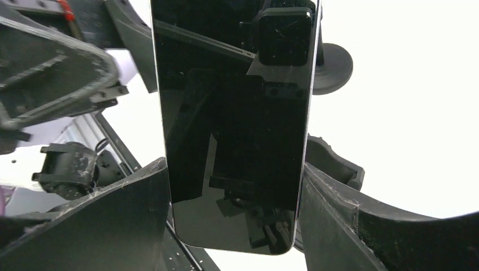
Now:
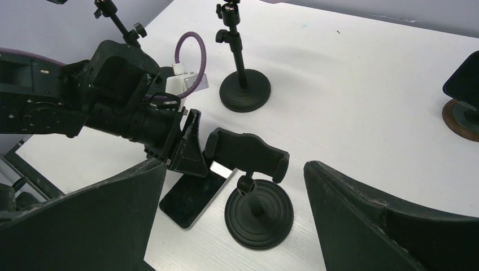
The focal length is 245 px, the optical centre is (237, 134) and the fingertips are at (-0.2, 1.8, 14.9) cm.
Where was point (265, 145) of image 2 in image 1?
[333, 156]
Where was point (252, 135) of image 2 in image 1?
[320, 141]
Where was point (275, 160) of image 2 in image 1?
[344, 178]
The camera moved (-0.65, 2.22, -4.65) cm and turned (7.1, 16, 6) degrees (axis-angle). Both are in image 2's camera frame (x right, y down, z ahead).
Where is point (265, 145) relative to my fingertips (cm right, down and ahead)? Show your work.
In image 1: (333, 156)
Lens distortion: small
Without the rotation = (333, 156) rotated by (-7.1, -16, -6) degrees = (264, 178)
Disparity in y = 178 - 145 = 33 px
Pixels from centre = 178 - 134 = 44 px
Depth = (focal length * move down - pixels from centre * move ahead) / disparity = (245 * 2.22 - 44 * (-4.65)) / 33 = (543.9 - (-204.6)) / 33 = 748.5 / 33 = 22.7 cm
Right of the camera = (x - centre x) * depth / focal length = (265 - 237) * 22.7 / 245 = 2.6 cm
Down from the camera = (y - centre y) * depth / focal length = (145 - 134) * 22.7 / 245 = 1.0 cm
Offset = (right, down, depth) - fingertips = (2.6, 1.0, 22.7) - (-0.2, 1.8, 14.9) = (2.8, -0.8, 7.8) cm
Between the fingers? no
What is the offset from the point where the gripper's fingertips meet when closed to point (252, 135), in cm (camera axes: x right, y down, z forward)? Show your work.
In image 1: (320, 141)
Lens distortion: small
Without the rotation = (320, 141) rotated by (-7.1, -16, -6) degrees = (251, 166)
Disparity in y = 166 - 135 = 31 px
Pixels from centre = 166 - 134 = 32 px
Depth = (focal length * move down - pixels from centre * move ahead) / disparity = (245 * 2.22 - 32 * (-4.65)) / 31 = (543.9 - (-148.8)) / 31 = 692.7 / 31 = 22.3 cm
Right of the camera = (x - centre x) * depth / focal length = (252 - 237) * 22.3 / 245 = 1.4 cm
Down from the camera = (y - centre y) * depth / focal length = (135 - 134) * 22.3 / 245 = 0.1 cm
Offset = (right, down, depth) - fingertips = (1.4, 0.1, 22.3) - (-0.2, 1.8, 14.9) = (1.6, -1.7, 7.4) cm
Between the fingers? no
